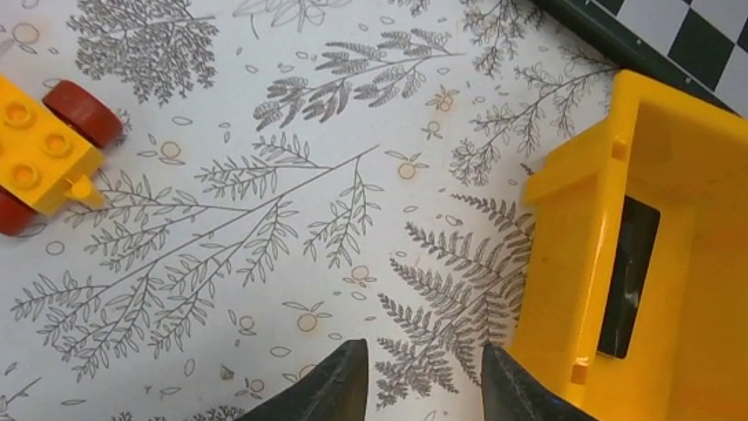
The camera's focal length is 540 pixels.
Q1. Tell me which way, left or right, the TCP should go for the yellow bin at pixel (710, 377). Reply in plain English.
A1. To bring the tool in line with the yellow bin at pixel (710, 377), nudge it right.

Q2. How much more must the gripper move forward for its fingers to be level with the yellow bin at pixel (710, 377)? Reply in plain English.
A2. Only counting the approach direction, the yellow bin at pixel (710, 377) is forward of the fingertip plane by 61 millimetres.

